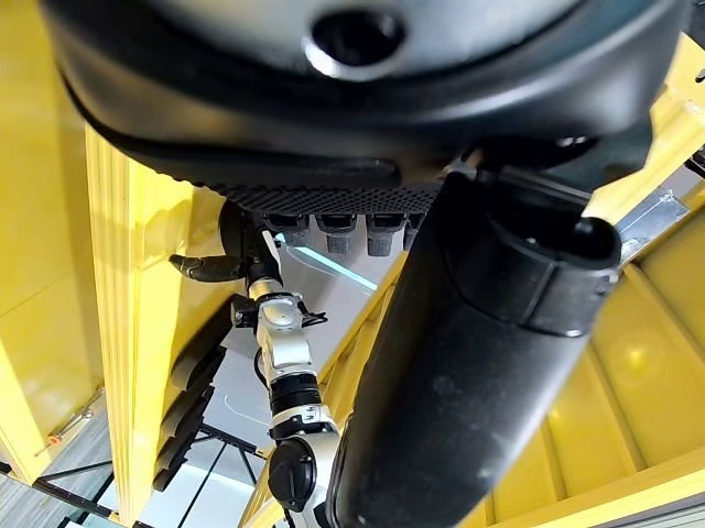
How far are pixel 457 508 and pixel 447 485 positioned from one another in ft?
0.033

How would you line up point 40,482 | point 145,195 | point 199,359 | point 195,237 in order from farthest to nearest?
point 40,482, point 199,359, point 195,237, point 145,195

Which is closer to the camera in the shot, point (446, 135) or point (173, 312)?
point (446, 135)

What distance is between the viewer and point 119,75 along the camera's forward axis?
46mm

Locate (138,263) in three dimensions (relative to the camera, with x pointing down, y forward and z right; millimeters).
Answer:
(-21, 405, -280)

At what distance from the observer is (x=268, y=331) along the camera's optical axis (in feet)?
1.398

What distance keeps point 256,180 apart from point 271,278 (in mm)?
416

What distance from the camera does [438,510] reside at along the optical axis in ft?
0.274

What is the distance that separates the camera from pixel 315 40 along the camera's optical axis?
0.138 feet

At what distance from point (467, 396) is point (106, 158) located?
1.257 feet

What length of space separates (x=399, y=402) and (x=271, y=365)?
14.58 inches

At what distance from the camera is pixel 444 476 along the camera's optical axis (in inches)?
3.04

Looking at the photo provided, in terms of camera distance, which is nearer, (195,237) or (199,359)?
(195,237)

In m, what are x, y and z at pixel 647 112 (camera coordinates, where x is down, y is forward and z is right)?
(-0.024, 0.048, 0.040)

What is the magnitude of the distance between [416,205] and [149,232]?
40.5 centimetres

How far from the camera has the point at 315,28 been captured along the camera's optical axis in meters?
0.041

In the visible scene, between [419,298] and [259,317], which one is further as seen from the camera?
[259,317]

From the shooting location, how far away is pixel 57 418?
1.018m

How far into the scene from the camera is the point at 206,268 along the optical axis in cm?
45.6

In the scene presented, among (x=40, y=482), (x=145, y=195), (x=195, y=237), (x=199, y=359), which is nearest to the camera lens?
(x=145, y=195)

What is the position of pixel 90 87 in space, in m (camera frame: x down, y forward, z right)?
(-0.029, 0.050, -0.042)

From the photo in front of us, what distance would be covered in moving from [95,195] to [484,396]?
41.8 cm

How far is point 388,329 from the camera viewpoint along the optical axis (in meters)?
0.077
